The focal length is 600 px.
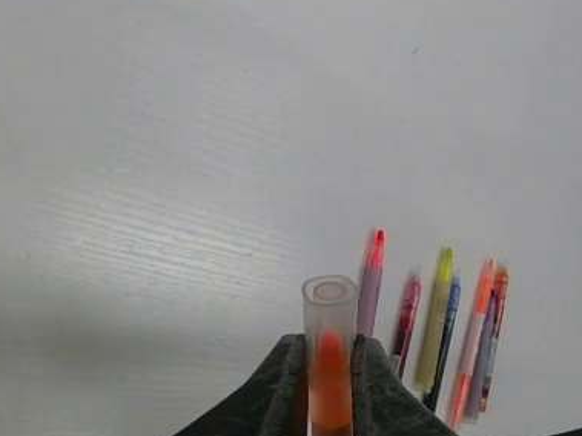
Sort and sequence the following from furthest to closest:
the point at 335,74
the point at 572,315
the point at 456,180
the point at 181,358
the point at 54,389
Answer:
1. the point at 572,315
2. the point at 456,180
3. the point at 335,74
4. the point at 181,358
5. the point at 54,389

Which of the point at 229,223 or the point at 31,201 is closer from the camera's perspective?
the point at 31,201

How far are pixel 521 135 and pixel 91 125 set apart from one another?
33.9 cm

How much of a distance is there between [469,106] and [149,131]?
0.814ft

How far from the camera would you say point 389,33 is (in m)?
0.410

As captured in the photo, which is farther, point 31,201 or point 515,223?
point 515,223

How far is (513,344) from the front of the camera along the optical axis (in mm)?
473

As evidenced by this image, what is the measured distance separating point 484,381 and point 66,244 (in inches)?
12.36

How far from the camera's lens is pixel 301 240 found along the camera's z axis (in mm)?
365

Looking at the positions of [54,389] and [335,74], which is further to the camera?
[335,74]

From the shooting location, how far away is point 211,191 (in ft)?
1.097

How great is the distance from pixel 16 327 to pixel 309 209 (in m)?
0.171

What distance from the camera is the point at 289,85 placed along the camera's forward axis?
1.197ft

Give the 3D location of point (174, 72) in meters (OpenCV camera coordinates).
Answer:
(-0.059, -0.074, 0.326)

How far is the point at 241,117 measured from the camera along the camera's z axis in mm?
347

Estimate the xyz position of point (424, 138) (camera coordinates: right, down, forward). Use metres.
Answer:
(0.095, -0.055, 0.425)

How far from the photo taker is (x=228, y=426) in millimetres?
88

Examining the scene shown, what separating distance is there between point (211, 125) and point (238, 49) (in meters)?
0.047

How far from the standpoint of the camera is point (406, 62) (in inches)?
16.42

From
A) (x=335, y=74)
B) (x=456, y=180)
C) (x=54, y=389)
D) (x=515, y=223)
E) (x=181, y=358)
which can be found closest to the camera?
(x=54, y=389)

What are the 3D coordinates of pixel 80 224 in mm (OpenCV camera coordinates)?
(-99, 4, 297)

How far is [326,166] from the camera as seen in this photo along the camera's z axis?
0.377m

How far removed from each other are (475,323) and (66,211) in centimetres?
29.7
